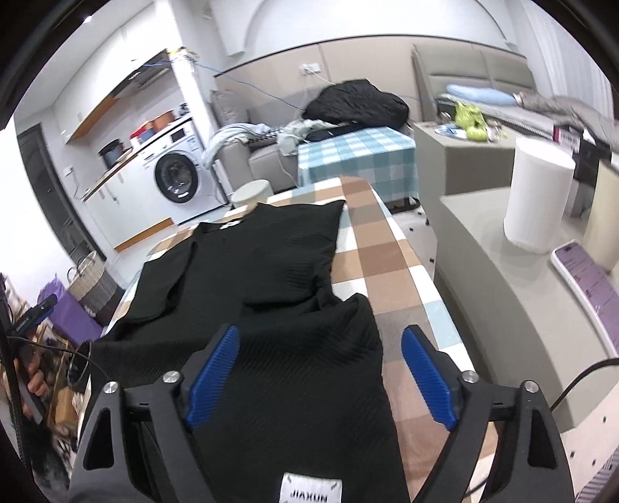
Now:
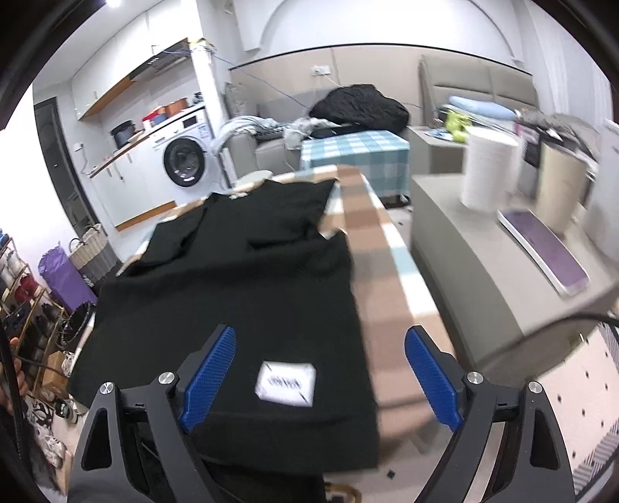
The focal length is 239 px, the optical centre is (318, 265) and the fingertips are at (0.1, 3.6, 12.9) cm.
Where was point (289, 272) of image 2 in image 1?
[301, 354]
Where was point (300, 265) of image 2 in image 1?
[315, 346]
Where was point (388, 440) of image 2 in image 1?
out of view
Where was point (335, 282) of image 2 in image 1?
[362, 371]
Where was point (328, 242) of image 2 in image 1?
[346, 309]
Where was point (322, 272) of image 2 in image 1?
[344, 356]
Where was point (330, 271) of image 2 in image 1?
[354, 354]
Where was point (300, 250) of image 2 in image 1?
[311, 322]
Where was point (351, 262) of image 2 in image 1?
[378, 341]
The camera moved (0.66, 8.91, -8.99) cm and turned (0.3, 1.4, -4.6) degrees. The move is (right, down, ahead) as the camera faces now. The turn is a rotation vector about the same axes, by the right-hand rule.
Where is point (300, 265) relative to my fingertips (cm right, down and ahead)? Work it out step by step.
In image 1: (315, 346)
Lens distortion: small
With the camera's turn undone = (315, 346) rotated by (-0.3, -1.4, 4.6) degrees = (303, 347)
Parallax in y = 347 - 265 = 82 px
Pixels from centre = 347 - 265 = 82 px
Depth = (focal length * move down - pixels from centre * move ahead) / parallax = (239 * 8.91 - 82 * (-8.99)) / 82 = (2129.49 - (-737.18)) / 82 = 2866.67 / 82 = 35.0 cm
Right of the camera = (x - centre x) * depth / focal length = (300 - 318) * 35.0 / 239 = -2.6 cm
Down from the camera = (y - centre y) * depth / focal length = (265 - 265) * 35.0 / 239 = 0.0 cm
From the fingertips = (right, down, depth) - fingertips = (-2.6, 0.0, 35.0) - (0.1, 3.6, 12.9) = (-2.7, -3.6, 22.1) cm
Would closing now pinch that exact spot? no
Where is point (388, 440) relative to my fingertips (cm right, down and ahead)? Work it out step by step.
In image 1: out of view, so can't triangulate
Depth by eye ~ 18.2 cm
Right of the camera ~ 7.0 cm
Down from the camera ~ 17.3 cm
From the fingertips = (right, down, depth) - fingertips = (7.0, 17.3, 18.2) - (0.1, 3.6, 12.9) = (6.9, 13.7, 5.3) cm
Would closing now pinch that exact spot? no
